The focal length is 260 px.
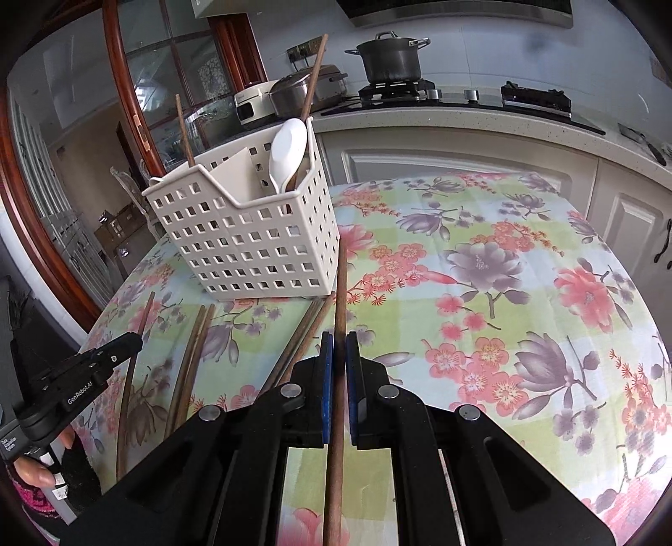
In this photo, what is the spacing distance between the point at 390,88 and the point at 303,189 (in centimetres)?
73.9

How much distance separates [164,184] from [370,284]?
0.20m

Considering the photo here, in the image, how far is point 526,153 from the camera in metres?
0.39

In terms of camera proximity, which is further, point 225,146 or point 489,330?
point 225,146

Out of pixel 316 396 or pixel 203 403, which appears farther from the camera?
pixel 203 403

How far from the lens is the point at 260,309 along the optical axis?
0.821ft

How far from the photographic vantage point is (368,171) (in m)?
0.69

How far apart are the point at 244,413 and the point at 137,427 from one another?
0.22 meters

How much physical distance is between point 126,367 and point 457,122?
706 millimetres

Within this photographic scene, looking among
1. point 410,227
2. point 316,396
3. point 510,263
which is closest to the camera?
point 316,396

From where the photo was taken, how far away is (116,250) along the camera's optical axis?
3.33 meters

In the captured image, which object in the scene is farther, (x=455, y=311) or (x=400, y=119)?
(x=400, y=119)

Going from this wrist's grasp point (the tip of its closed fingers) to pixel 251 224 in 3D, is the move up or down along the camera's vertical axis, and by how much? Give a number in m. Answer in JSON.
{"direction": "up", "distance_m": 0.078}

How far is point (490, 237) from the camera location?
252mm

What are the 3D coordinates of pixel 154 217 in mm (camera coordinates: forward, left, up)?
(2040, 1799, 590)

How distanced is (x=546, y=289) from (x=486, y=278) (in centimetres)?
6.4

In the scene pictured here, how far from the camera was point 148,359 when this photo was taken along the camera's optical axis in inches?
9.03

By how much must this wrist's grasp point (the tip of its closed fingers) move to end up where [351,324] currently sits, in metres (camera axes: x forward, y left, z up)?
(0.084, -0.011, -0.002)

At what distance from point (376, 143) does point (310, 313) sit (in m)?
0.56

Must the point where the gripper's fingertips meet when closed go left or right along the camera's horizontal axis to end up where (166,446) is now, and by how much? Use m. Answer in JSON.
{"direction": "left", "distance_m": 0.046}

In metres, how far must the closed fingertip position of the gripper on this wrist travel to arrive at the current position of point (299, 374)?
0.04

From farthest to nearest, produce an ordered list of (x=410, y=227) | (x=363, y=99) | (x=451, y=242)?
(x=363, y=99)
(x=410, y=227)
(x=451, y=242)

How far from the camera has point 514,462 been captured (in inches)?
1.65

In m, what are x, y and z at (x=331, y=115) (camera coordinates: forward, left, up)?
(0.649, 0.019, 0.470)

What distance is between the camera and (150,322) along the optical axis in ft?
0.92

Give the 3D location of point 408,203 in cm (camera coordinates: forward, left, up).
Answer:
(34.0, -9.8, 10.3)

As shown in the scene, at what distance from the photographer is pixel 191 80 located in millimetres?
979
